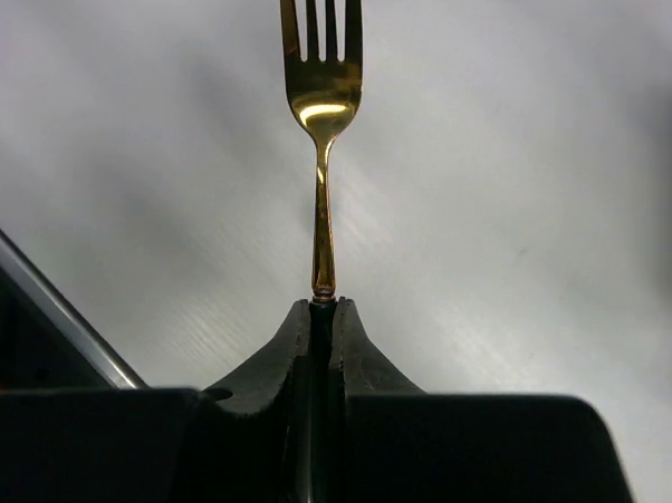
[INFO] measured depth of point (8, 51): 0.228 meters.
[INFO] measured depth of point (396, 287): 0.226 meters.
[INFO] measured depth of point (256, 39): 0.233 meters.
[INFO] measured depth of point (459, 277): 0.227 meters.
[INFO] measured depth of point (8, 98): 0.227 meters.
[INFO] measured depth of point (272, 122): 0.230 meters.
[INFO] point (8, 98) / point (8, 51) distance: 0.025 meters.
